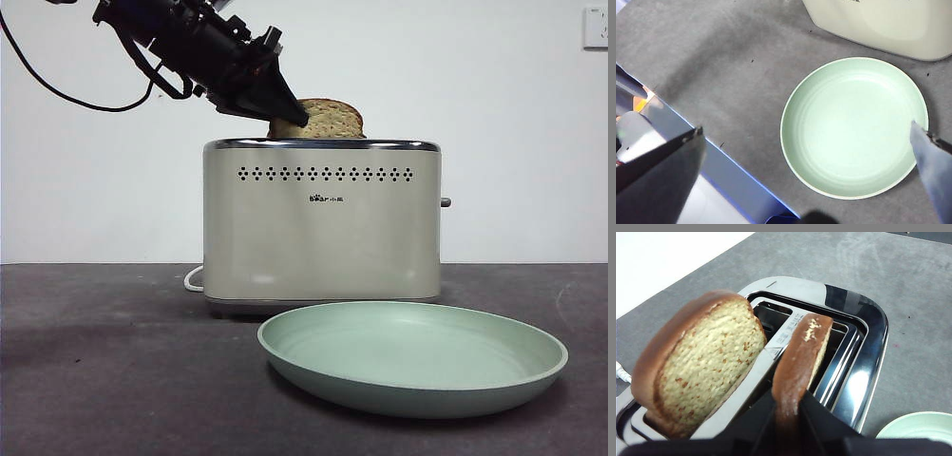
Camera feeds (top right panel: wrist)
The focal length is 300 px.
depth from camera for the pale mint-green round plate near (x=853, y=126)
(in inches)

16.4

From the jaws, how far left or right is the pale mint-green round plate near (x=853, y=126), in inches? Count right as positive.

2.4

